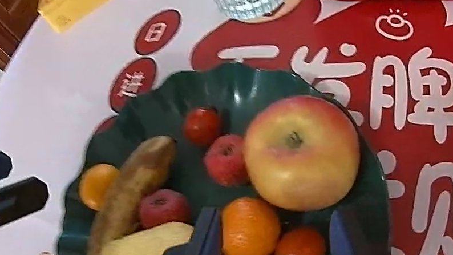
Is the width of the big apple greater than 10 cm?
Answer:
No
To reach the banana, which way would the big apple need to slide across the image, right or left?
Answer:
Left
